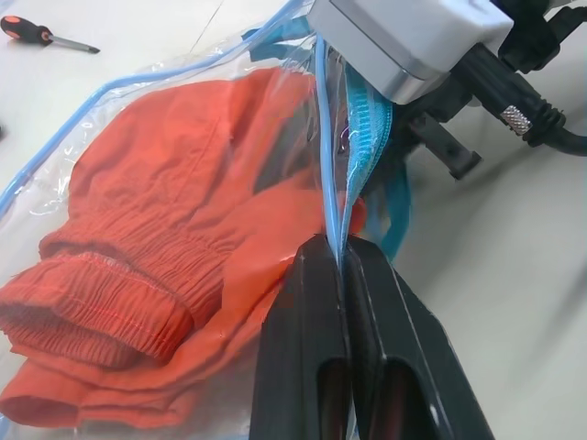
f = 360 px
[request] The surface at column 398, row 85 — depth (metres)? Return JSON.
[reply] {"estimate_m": 0.096}
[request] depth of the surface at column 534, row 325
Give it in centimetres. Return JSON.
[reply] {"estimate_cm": 14.6}
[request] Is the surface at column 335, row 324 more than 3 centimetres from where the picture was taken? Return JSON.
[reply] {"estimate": true}
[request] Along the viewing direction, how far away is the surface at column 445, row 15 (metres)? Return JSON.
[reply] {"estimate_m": 0.084}
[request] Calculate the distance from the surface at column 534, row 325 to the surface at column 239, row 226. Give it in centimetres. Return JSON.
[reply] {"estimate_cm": 12.6}
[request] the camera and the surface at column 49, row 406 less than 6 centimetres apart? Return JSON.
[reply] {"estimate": false}
